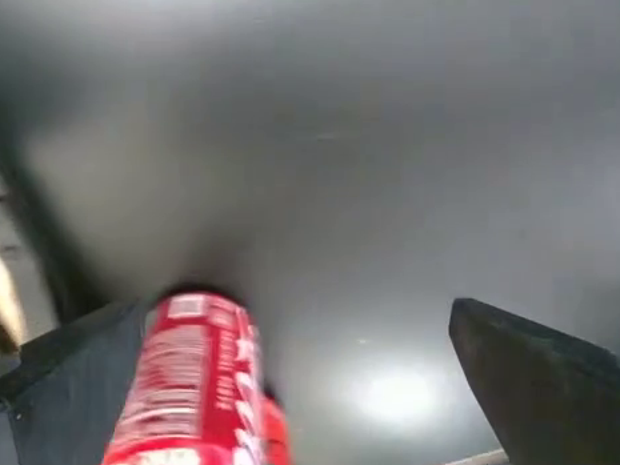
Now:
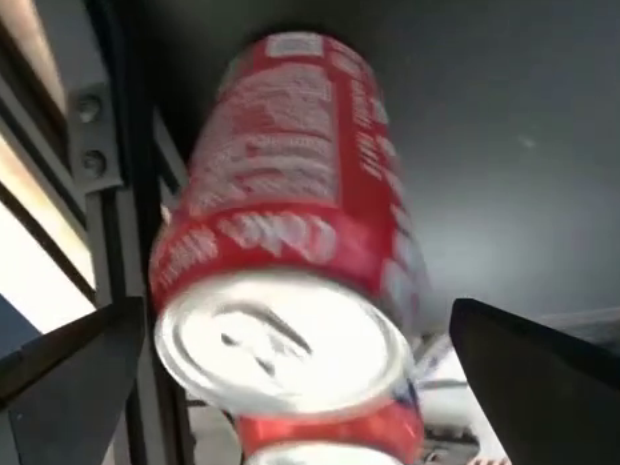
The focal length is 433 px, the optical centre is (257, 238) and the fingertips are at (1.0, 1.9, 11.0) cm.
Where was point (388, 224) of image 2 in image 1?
[231, 444]
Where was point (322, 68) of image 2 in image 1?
[201, 326]
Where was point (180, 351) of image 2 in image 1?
out of view
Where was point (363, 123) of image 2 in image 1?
[225, 367]
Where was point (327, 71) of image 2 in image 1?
[205, 328]
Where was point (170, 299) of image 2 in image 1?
out of view
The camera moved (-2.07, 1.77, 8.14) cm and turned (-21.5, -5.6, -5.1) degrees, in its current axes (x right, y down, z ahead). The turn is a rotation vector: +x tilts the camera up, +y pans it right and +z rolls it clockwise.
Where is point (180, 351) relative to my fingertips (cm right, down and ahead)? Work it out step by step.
Match in image 1: out of view, so can't triangulate
Depth: about 10.1 cm
Right of the camera = (x - centre x) * depth / focal length = (180 - 257) * 10.1 / 433 = -1.8 cm
Down from the camera = (y - centre y) * depth / focal length = (351 - 238) * 10.1 / 433 = 2.6 cm
Offset = (right, down, depth) - fingertips = (-1.8, 2.6, 10.1) - (1.0, 1.9, 11.0) = (-2.8, 0.7, -0.9) cm
Between the fingers? maybe
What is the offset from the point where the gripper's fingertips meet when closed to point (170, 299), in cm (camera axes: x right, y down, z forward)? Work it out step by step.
Match in image 1: out of view, so can't triangulate
Depth: about 9.3 cm
Right of the camera = (x - centre x) * depth / focal length = (170 - 257) * 9.3 / 433 = -1.9 cm
Down from the camera = (y - centre y) * depth / focal length = (299 - 238) * 9.3 / 433 = 1.3 cm
Offset = (right, down, depth) - fingertips = (-1.9, 1.3, 9.3) - (1.0, 1.9, 11.0) = (-2.9, -0.6, -1.7) cm
Between the fingers? maybe
